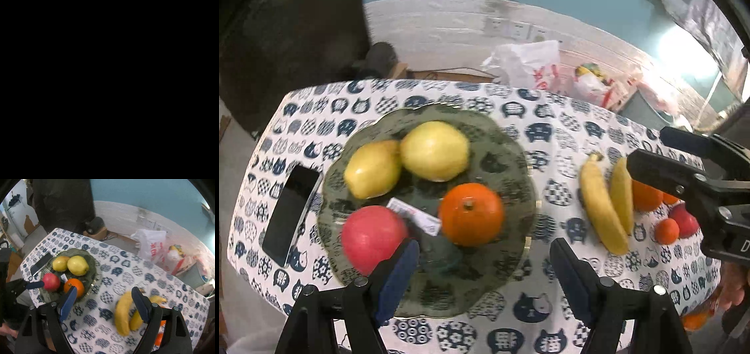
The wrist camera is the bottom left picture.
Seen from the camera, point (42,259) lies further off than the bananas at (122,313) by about 0.186 m.
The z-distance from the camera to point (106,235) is 0.963 m.
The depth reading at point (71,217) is 0.640 m.
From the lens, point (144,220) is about 0.596 m away.
